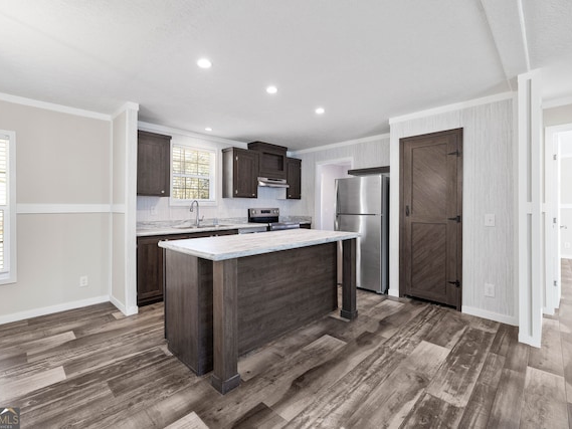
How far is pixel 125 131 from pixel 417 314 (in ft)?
13.2

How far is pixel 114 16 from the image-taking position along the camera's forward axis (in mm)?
1751

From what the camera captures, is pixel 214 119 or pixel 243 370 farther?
pixel 214 119

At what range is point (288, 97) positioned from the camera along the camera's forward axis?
10.4 ft

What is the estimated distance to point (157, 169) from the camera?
12.8 feet

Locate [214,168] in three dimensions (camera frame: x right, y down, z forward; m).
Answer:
(-1.27, -0.82, 4.99)

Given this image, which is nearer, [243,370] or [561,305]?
[243,370]

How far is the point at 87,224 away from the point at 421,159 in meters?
4.36

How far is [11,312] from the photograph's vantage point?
9.81 feet

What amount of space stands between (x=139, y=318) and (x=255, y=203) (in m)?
3.09

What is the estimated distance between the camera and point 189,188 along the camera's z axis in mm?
4678

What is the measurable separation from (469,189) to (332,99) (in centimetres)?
190

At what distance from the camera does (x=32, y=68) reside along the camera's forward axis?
238 centimetres

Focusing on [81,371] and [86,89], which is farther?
[86,89]

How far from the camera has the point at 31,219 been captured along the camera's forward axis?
10.2ft

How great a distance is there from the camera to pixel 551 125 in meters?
3.34

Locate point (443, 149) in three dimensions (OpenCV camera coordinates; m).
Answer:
(1.92, -0.80, 3.52)

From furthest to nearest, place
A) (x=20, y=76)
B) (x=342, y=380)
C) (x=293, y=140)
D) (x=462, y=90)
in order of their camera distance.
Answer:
1. (x=293, y=140)
2. (x=462, y=90)
3. (x=20, y=76)
4. (x=342, y=380)

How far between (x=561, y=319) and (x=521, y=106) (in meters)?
2.41

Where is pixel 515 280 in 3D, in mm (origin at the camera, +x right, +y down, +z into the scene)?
(2365, 686, 2998)

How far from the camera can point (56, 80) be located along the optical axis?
2.62 m

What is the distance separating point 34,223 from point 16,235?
201 mm

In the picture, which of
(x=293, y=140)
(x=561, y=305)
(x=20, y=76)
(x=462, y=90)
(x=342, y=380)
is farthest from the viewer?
(x=293, y=140)
